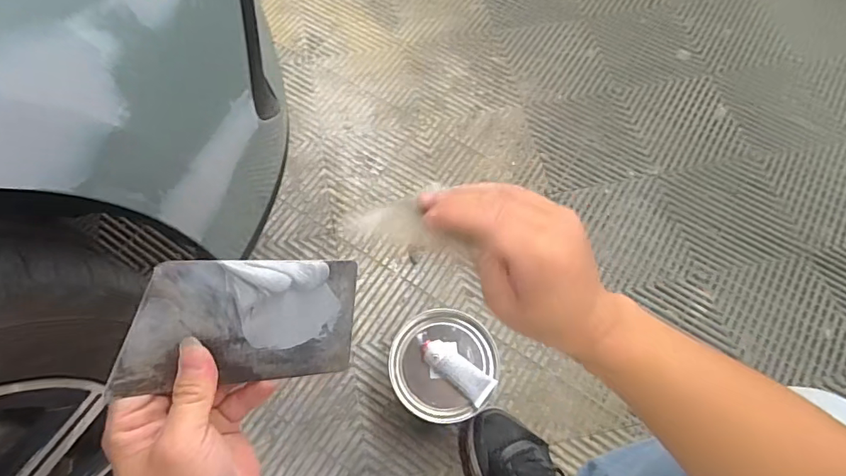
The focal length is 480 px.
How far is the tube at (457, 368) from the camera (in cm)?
67.3
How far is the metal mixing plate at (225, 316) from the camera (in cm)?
28.0
